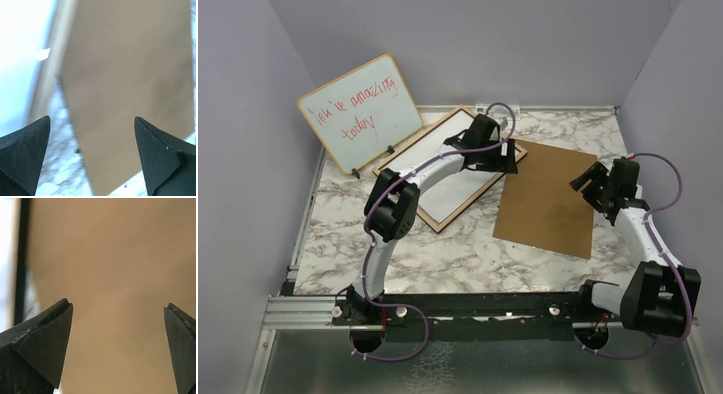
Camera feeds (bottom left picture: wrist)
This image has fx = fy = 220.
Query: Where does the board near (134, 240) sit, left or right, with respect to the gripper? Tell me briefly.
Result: Going by the photo, right.
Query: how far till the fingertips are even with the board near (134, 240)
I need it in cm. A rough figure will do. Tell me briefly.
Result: Approximately 11 cm.
